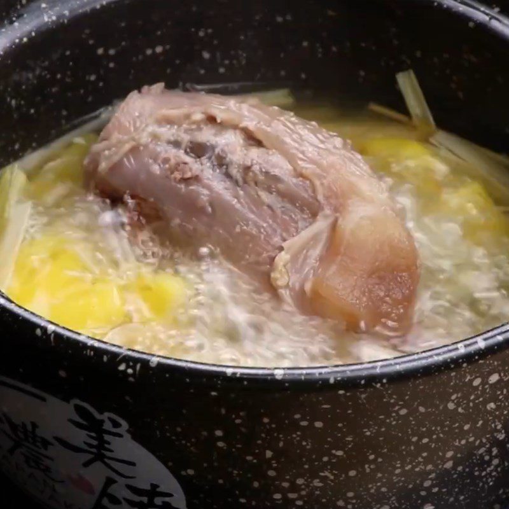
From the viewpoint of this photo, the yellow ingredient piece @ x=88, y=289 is 41.6 cm away.
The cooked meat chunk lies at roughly 42.0 cm from the camera.
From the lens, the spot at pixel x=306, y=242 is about 41.2 cm away.
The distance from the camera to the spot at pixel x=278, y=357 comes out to 40.4 cm.
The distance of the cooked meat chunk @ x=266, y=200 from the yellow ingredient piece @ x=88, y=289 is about 6.6 cm.
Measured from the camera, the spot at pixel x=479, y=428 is 35.7 cm away.
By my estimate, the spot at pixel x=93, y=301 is 41.1 cm from the camera.
